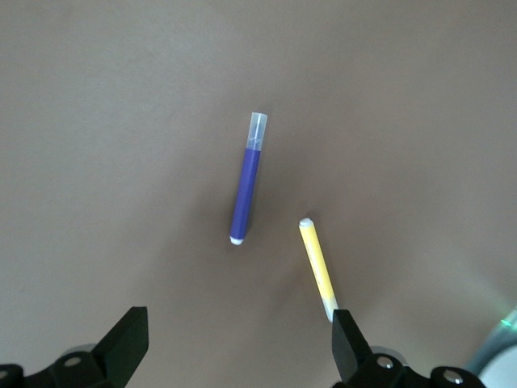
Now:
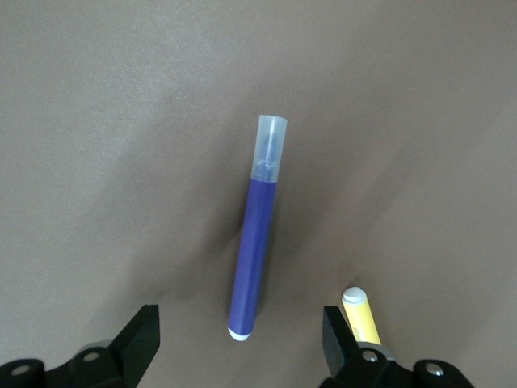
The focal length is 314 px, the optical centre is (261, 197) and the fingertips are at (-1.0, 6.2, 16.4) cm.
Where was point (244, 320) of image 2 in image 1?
[240, 230]
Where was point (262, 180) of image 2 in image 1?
[252, 149]
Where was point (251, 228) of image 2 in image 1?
[245, 177]
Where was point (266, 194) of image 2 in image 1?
[254, 157]
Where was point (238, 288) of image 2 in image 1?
[237, 212]
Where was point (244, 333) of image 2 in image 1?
[240, 238]
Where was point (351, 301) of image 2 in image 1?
[304, 225]
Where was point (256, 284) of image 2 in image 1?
[247, 210]
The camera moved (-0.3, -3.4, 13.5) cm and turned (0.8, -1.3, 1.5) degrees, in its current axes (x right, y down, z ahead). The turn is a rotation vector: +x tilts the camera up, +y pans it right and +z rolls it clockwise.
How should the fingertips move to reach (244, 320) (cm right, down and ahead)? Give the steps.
Match in image 1: (240, 230)
Lens distortion: small
Corrected for the turn = (240, 230) rotated by (-0.8, 1.3, -1.5) degrees = (248, 235)
Parallax in y = 235 - 320 = -85 px
Pixels from centre = 235 - 197 = 38 px
Depth = (focal length · move down - pixels from centre · move ahead) / parallax = (314 · (-3.4) - 38 · 13.5) / (-85) = (-1067.6 - 513) / (-85) = -1580.6 / (-85) = 18.6 cm
Right of the camera = (x - centre x) · depth / focal length = (244 - 261) · 18.6 / 314 = -1.0 cm
Down from the camera = (y - centre y) · depth / focal length = (320 - 197) · 18.6 / 314 = 7.3 cm
Offset = (right, down, depth) - fingertips = (-1.0, 7.3, 18.6) - (-1.0, 6.2, 16.4) = (0.0, 1.1, 2.2) cm
Would closing now pinch that exact spot? no
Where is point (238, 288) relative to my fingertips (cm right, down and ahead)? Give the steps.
Match in image 1: (237, 212)
Lens distortion: small
Corrected for the turn = (237, 212) rotated by (-0.8, 1.3, -1.5) degrees = (245, 217)
Parallax in y = 217 - 288 = -71 px
Pixels from centre = 217 - 197 = 20 px
Depth = (focal length · move down - pixels from centre · move ahead) / parallax = (314 · (-3.4) - 20 · 13.5) / (-71) = (-1067.6 - 270) / (-71) = -1337.6 / (-71) = 18.8 cm
Right of the camera = (x - centre x) · depth / focal length = (238 - 261) · 18.8 / 314 = -1.4 cm
Down from the camera = (y - centre y) · depth / focal length = (288 - 197) · 18.8 / 314 = 5.4 cm
Offset = (right, down, depth) - fingertips = (-1.4, 5.4, 18.8) - (-1.0, 6.2, 16.4) = (-0.4, -0.8, 2.4) cm
Would closing now pinch that exact spot? no
